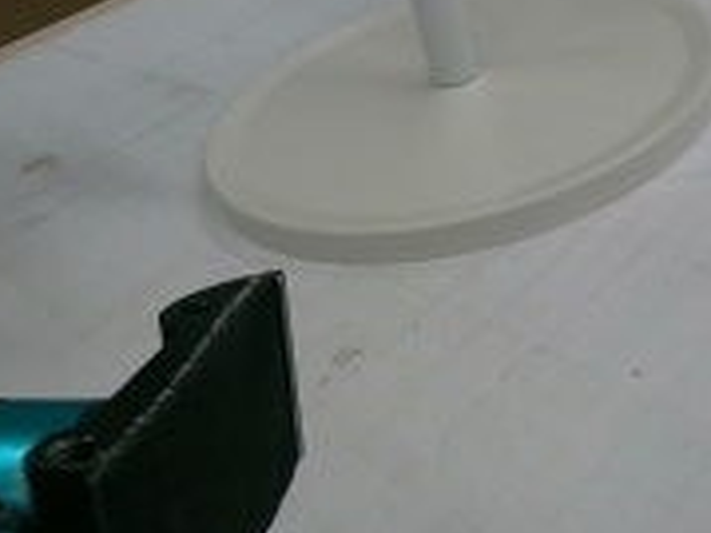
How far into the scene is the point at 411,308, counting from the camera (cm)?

25.7

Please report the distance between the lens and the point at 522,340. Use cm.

23.0

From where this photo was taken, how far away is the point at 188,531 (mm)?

79

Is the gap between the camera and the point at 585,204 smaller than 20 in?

Yes.

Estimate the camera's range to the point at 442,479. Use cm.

20.1

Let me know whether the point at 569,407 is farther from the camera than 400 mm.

No.

